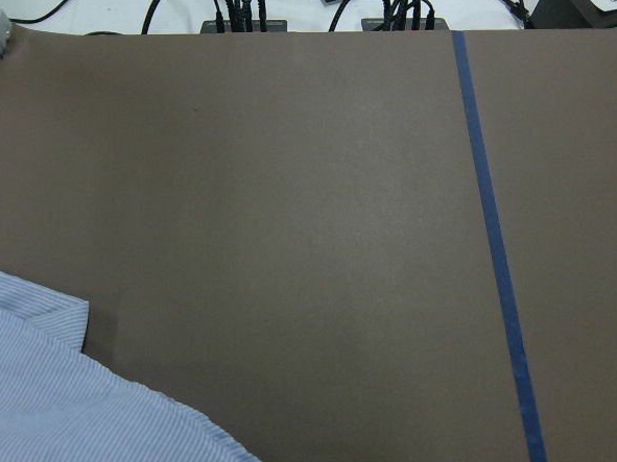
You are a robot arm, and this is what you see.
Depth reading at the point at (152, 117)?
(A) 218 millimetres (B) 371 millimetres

B

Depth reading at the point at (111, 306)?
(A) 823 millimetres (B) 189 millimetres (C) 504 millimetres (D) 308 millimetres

D

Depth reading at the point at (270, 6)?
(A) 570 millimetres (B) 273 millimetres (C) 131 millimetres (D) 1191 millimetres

A

